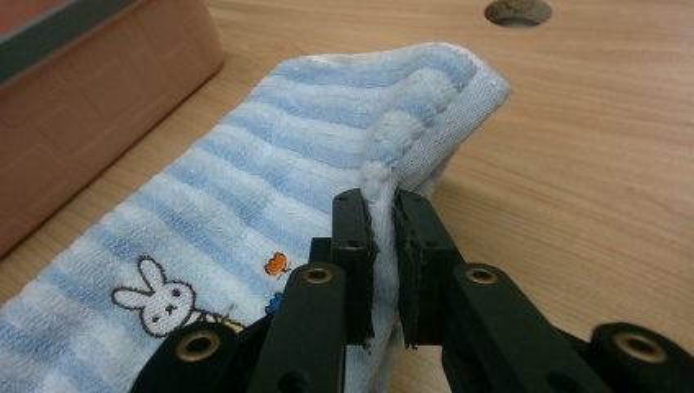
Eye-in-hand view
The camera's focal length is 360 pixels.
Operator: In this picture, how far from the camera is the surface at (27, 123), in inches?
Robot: 7.2 inches
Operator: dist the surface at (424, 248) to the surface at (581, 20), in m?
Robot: 0.280 meters
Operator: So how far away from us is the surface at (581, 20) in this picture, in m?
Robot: 0.259 meters
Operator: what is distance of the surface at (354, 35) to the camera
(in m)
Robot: 0.291 meters
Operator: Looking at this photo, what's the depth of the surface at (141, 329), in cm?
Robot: 9.3 centimeters
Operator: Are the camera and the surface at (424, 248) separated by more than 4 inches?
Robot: no
